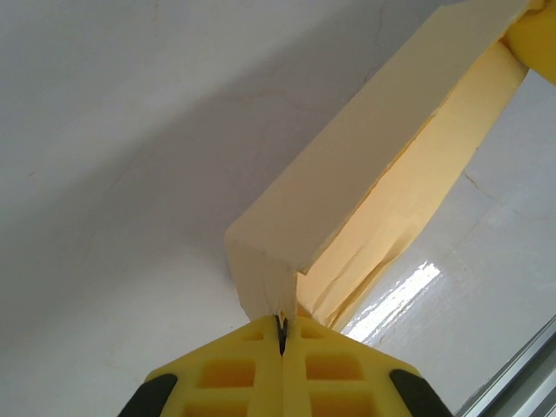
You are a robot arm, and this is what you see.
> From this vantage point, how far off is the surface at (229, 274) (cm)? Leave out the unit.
21.3
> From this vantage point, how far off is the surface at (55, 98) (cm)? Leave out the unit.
20.8
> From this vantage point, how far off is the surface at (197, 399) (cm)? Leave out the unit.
5.8
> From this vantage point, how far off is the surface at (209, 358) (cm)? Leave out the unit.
6.9
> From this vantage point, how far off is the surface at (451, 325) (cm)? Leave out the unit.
23.7
